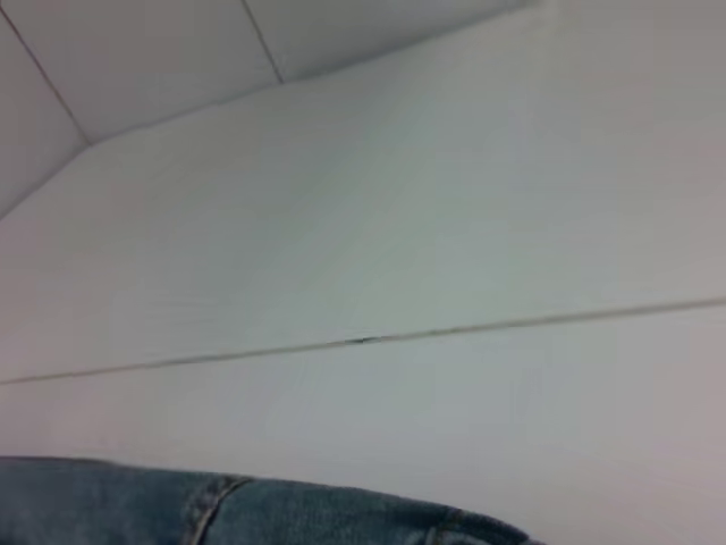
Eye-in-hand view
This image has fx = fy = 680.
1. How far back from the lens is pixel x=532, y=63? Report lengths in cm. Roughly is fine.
about 69 centimeters
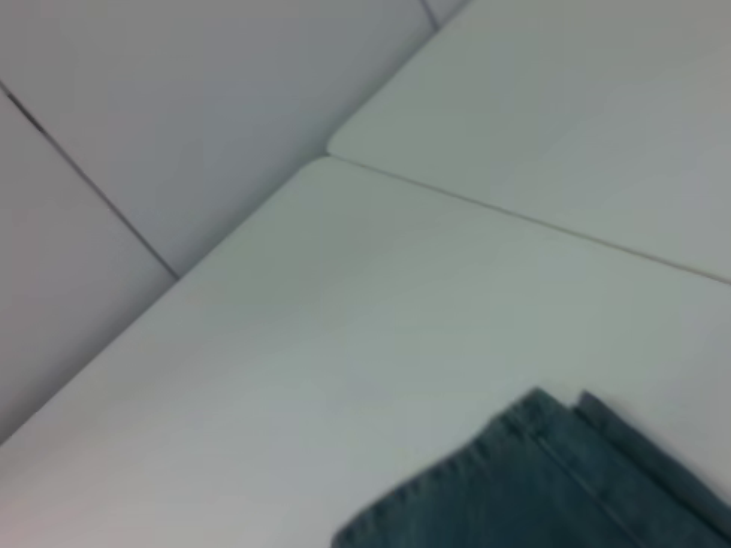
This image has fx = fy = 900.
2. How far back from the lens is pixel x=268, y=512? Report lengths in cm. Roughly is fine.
about 62 centimeters
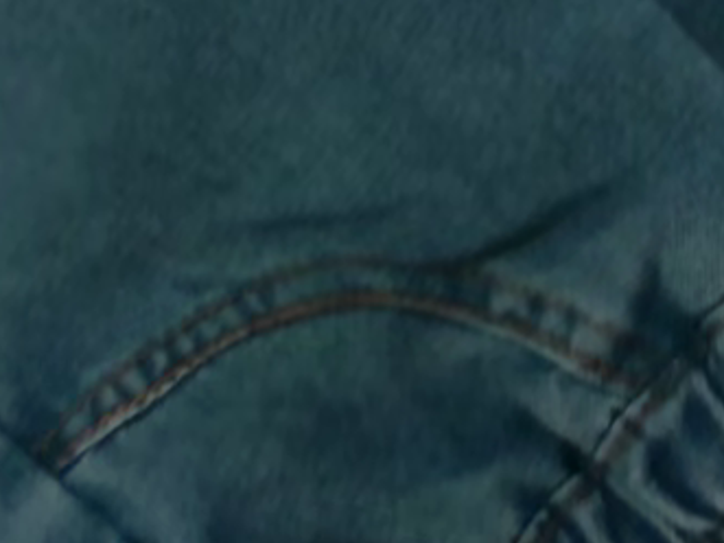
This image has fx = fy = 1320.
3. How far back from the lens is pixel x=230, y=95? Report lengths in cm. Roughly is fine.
about 27 centimeters
